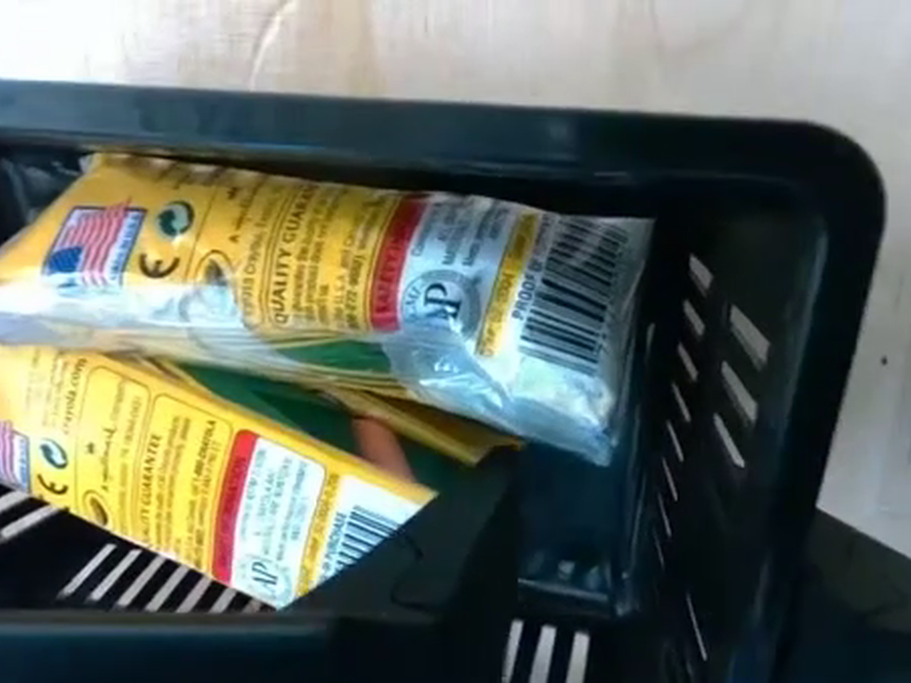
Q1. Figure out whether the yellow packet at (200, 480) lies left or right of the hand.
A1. Left

